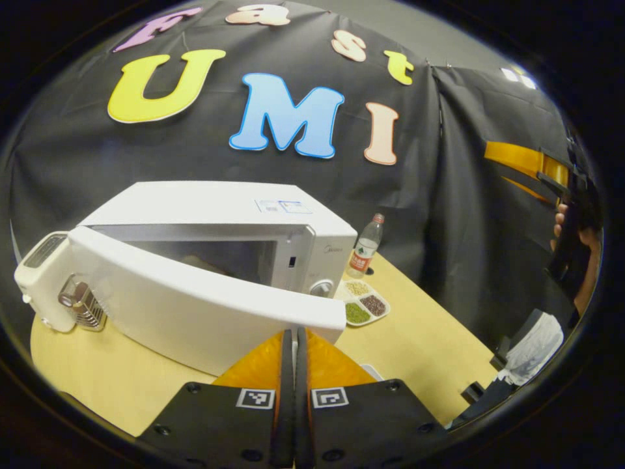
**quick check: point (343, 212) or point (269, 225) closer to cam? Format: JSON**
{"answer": "point (269, 225)"}

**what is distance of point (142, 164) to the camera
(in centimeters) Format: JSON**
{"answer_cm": 39.9}

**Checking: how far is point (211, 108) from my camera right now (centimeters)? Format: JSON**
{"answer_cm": 43.7}

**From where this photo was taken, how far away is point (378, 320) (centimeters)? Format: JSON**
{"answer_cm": 48.3}

